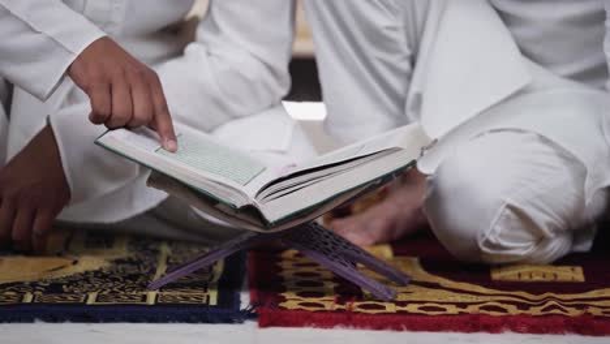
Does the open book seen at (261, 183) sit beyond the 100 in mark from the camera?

nope

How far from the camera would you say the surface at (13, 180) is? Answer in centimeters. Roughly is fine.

214 cm

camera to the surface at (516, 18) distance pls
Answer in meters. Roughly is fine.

2.22 m

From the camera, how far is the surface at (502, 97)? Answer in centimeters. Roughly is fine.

215 cm

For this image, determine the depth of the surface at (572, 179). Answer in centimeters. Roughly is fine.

213 cm

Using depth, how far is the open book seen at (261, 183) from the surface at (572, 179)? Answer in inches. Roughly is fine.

19 in

